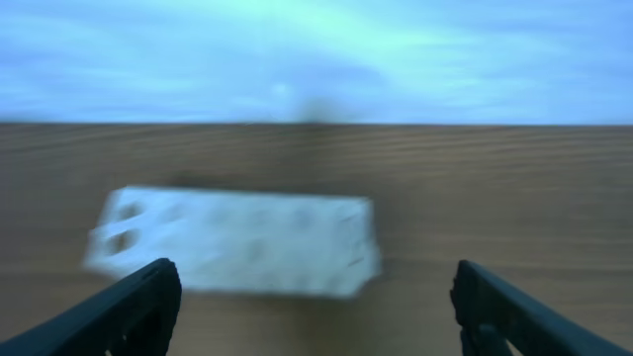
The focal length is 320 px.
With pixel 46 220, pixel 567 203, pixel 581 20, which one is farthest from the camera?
pixel 567 203

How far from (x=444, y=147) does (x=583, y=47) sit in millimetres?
150

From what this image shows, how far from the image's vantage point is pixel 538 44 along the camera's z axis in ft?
0.951

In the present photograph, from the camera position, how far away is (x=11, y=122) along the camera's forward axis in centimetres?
36.5

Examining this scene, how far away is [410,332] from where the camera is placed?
0.274 m

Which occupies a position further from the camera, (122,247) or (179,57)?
(179,57)

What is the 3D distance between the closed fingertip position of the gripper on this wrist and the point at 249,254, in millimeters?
126

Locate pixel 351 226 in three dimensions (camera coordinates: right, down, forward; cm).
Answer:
(2.4, 3.2, 22.5)

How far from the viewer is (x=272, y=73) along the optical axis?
0.313m

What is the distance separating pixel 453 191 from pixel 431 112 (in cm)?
9.5

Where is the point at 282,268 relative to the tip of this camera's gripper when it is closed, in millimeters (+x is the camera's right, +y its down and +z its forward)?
(-24, 30, 122)

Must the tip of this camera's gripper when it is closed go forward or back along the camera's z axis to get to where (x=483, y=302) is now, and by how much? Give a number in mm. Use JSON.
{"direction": "back", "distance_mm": 21}

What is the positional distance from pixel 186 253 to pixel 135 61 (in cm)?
19.7

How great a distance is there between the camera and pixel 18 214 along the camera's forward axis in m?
0.312

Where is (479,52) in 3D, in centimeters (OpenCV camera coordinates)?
(15.1, -11.9, 29.7)

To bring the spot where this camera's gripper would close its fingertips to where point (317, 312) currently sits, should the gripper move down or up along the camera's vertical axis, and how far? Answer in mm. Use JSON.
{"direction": "down", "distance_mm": 85}

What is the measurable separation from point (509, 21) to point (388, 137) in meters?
0.157

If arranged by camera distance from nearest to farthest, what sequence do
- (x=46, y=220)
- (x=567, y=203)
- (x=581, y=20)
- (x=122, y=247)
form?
1. (x=122, y=247)
2. (x=581, y=20)
3. (x=46, y=220)
4. (x=567, y=203)

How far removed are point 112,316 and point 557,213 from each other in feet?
1.301

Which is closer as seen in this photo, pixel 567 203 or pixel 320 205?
pixel 320 205

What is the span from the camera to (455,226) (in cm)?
32.2

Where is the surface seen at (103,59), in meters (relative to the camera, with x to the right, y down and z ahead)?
(-0.196, -0.112, 0.294)

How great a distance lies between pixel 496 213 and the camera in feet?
1.087

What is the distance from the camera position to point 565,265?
30.7cm

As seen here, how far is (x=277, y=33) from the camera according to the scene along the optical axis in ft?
0.901

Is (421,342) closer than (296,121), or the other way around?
(421,342)

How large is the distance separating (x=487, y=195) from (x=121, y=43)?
381 millimetres
